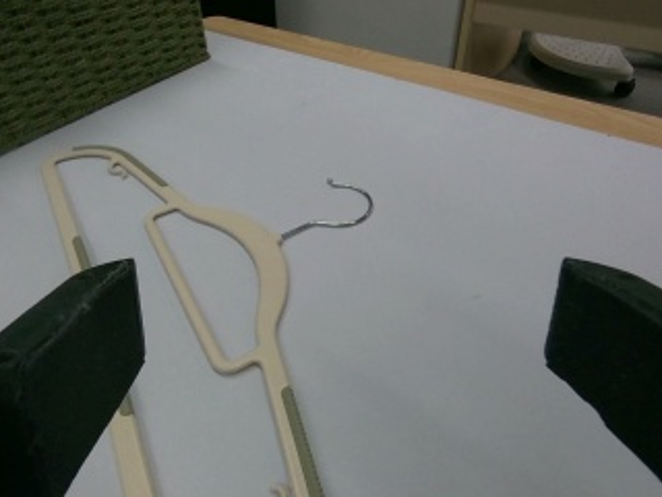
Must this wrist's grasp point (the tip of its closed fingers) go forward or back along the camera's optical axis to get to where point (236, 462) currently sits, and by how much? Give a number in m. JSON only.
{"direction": "forward", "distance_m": 0.086}

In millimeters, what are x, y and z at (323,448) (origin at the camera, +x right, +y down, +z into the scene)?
(-4, 90, 202)

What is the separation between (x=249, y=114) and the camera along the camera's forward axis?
16.84 inches

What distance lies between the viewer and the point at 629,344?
0.078m

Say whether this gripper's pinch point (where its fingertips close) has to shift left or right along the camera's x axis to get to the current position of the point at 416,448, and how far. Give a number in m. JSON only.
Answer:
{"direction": "right", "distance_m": 0.036}

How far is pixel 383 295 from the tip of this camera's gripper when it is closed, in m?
0.157

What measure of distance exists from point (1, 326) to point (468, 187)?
321 millimetres

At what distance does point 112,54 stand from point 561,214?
42.8cm

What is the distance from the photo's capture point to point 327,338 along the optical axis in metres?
0.245

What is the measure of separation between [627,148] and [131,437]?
400mm

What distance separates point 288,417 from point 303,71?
39.5cm

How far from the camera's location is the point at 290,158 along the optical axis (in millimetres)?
371

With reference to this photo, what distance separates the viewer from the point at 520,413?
213 mm

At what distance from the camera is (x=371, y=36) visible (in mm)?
1589

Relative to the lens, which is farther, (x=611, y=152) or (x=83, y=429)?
(x=611, y=152)

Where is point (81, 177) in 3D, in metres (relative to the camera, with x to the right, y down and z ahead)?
(-0.209, -0.060, 0.363)

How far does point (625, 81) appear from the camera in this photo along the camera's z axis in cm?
163.3

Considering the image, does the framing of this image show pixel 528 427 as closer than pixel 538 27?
Yes

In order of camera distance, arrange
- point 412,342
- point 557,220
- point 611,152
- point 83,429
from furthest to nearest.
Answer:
1. point 611,152
2. point 557,220
3. point 412,342
4. point 83,429

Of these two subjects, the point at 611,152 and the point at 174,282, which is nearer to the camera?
the point at 174,282

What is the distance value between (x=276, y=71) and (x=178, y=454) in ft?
1.365

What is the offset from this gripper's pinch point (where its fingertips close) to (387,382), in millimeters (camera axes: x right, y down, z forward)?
(26, 60, 113)

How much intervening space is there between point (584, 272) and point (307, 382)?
16.4 centimetres

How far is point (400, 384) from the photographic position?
0.225m

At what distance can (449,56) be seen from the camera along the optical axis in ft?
4.833

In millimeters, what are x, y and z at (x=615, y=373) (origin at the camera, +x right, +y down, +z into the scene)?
(49, 22, 81)

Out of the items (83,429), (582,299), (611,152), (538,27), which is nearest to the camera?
(83,429)
